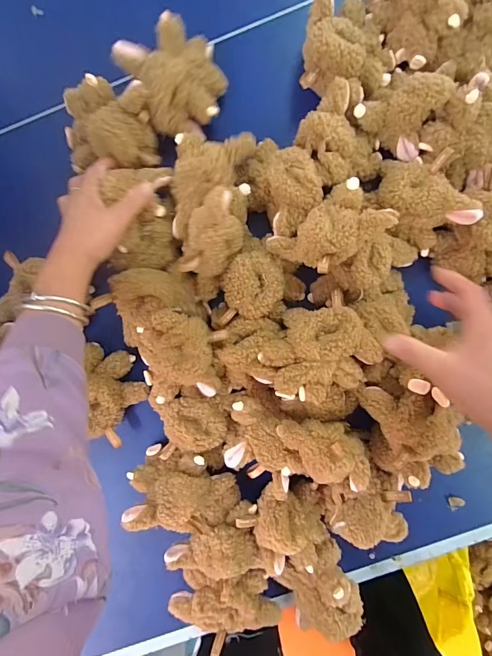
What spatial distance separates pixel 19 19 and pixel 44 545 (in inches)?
28.49

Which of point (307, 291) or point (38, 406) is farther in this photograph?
point (307, 291)

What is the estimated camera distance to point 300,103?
0.481 metres

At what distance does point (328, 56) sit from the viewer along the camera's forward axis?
41.3 centimetres

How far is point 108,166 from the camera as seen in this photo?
1.410 feet

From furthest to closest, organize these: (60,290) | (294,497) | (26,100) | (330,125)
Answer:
1. (26,100)
2. (294,497)
3. (330,125)
4. (60,290)

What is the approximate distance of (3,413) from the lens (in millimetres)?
275

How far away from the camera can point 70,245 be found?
366mm

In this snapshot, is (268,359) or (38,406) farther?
(268,359)

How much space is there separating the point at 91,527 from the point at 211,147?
39.7cm

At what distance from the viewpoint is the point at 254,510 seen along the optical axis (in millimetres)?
461

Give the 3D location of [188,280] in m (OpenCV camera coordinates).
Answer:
(-0.073, -0.060, 0.460)

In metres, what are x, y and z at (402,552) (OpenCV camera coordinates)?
(0.220, 0.317, 0.508)

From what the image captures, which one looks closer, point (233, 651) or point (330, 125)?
point (330, 125)

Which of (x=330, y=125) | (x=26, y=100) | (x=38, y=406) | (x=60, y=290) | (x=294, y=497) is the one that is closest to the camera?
(x=38, y=406)

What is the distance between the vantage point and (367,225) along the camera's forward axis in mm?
382

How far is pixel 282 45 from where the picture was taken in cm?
45.2

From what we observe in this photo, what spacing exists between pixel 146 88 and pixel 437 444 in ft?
1.684

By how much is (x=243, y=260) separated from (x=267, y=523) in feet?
1.039

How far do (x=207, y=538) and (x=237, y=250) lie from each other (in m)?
0.359

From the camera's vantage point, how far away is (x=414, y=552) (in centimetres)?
50.4

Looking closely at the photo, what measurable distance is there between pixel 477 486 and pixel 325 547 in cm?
22.1

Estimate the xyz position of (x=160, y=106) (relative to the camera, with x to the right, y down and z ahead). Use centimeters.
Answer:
(-10.1, -26.3, 43.4)
